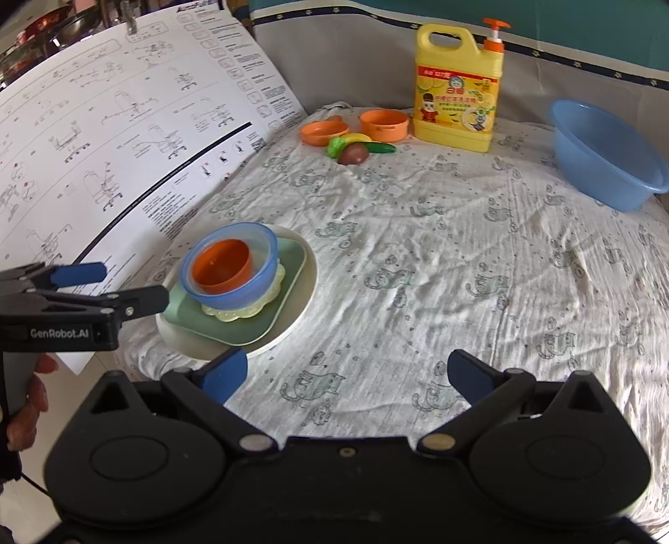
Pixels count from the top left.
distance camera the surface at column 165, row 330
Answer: approx. 11.0 in
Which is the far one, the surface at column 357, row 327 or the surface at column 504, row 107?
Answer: the surface at column 504, row 107
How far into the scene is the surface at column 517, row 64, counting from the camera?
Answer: approx. 18.4 in
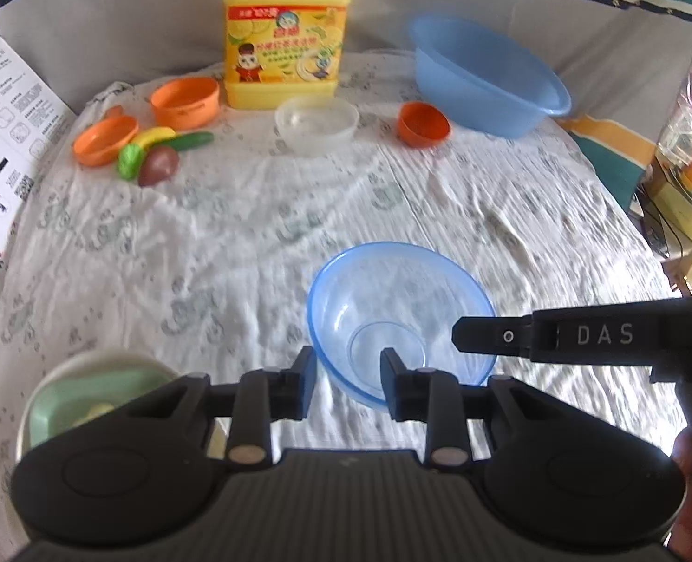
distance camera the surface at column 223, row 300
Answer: approx. 10.1 in
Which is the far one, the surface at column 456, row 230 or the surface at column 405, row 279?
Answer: the surface at column 456, row 230
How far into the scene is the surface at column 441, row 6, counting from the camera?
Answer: approx. 17.2 in
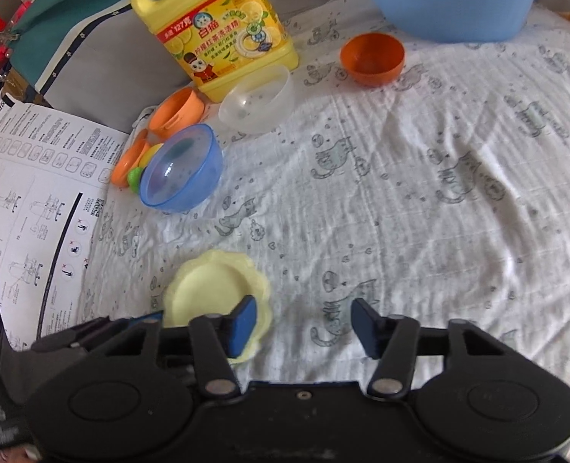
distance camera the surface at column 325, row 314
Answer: approx. 7.2 in
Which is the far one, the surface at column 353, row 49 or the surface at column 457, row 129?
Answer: the surface at column 353, row 49
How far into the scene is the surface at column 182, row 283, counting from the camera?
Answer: approx. 8.1 in
